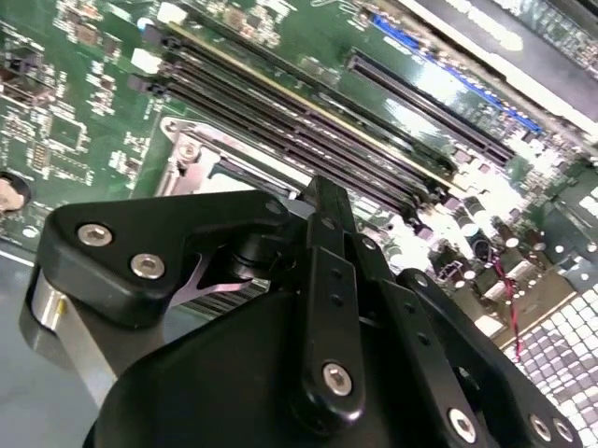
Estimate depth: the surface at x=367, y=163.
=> 183 mm
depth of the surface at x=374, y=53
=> 158 mm
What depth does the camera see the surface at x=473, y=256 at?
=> 217 mm
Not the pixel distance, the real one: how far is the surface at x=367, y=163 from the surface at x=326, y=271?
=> 103 mm
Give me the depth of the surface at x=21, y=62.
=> 159 mm
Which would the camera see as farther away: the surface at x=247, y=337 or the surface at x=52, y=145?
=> the surface at x=52, y=145
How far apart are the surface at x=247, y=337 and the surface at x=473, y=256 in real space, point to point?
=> 182 mm
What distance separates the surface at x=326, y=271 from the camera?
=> 92 mm
